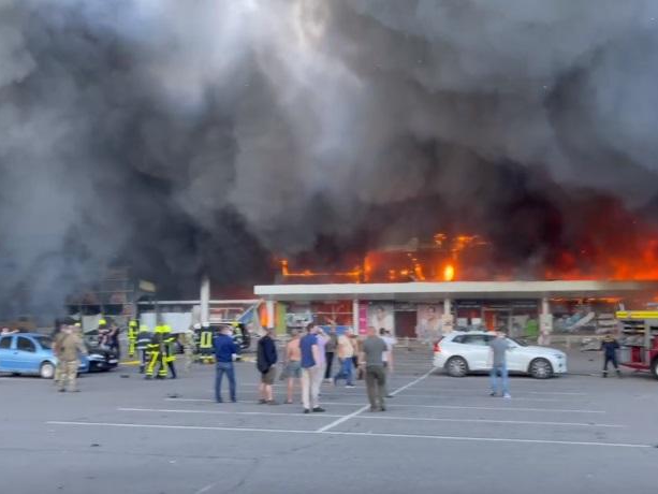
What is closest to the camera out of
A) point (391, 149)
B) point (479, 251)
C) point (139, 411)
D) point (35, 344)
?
point (139, 411)

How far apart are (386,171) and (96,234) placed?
1262cm

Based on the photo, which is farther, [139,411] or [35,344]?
[35,344]

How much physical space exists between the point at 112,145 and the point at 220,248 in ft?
27.5

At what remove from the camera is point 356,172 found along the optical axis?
31.7m

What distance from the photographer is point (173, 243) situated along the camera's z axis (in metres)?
40.2

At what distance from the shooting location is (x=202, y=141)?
108 ft

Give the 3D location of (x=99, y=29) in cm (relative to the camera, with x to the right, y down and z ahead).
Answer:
(-733, -694, 2722)

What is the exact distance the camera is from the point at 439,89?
1022 inches

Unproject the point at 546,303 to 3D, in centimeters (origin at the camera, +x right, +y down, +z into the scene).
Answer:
(904, 234, 3594)

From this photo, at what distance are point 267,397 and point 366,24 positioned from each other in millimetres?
14408

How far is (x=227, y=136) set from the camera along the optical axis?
32.5 metres

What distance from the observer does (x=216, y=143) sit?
1292 inches

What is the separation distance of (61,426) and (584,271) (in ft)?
95.1

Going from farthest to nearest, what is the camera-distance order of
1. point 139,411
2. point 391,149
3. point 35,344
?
point 391,149, point 35,344, point 139,411

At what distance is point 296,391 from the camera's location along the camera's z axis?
57.6 feet

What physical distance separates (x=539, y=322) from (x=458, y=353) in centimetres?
1469

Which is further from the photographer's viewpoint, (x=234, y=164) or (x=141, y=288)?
(x=141, y=288)

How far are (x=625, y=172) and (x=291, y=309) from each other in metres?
18.6

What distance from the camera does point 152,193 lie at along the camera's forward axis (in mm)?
37508

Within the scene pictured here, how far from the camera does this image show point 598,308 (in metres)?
35.5

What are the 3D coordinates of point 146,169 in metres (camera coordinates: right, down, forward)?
(-7.49, -3.20, 35.08)

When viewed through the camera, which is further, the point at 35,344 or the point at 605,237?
the point at 605,237
